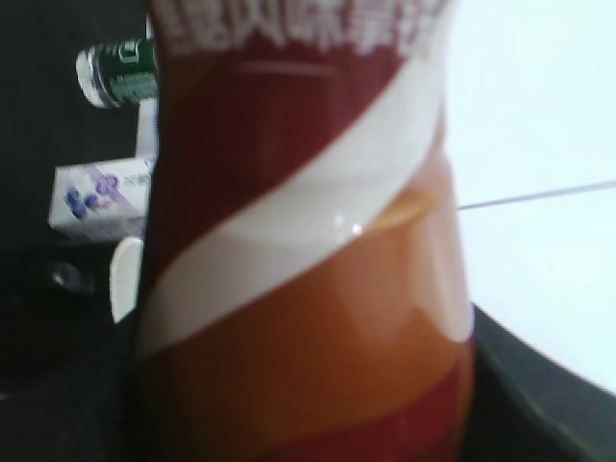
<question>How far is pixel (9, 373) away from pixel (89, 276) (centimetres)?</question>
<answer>6.8cm</answer>
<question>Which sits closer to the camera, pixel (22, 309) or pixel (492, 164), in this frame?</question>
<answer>pixel (22, 309)</answer>
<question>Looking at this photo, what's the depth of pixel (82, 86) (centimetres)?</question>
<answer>39.9cm</answer>
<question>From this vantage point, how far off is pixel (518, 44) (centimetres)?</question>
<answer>46.4cm</answer>
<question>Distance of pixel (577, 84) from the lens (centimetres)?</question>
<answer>44.7cm</answer>
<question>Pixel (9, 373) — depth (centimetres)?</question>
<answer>24.7cm</answer>
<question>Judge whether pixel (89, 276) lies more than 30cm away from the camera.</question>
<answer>no</answer>
